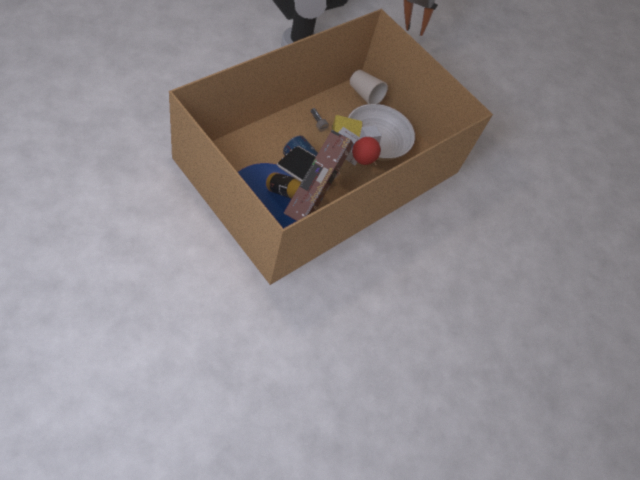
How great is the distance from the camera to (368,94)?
1.529 m

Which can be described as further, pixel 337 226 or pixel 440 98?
pixel 440 98

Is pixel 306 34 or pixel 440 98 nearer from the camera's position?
pixel 440 98

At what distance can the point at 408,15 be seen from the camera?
5.323 feet

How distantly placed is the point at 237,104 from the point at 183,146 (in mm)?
183

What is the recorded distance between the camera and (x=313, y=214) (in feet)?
3.738

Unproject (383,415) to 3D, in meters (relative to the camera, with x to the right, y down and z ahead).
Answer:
(0.126, 0.347, 1.188)

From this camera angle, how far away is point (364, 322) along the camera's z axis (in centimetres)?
128.6

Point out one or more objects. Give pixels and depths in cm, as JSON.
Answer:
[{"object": "cup", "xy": [368, 87], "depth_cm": 152.9}, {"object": "bowl", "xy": [389, 127], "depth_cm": 157.6}]

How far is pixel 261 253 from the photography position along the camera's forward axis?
1.244 meters

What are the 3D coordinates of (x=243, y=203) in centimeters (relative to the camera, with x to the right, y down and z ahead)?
(-15.2, -7.3, 119.6)

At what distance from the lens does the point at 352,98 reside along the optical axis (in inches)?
63.93

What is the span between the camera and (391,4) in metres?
1.871

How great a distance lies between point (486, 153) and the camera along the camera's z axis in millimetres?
1611

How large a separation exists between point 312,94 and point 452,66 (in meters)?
0.464

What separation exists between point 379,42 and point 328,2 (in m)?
0.343

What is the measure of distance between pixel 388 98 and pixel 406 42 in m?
0.185

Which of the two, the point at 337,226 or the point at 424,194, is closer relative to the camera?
the point at 337,226
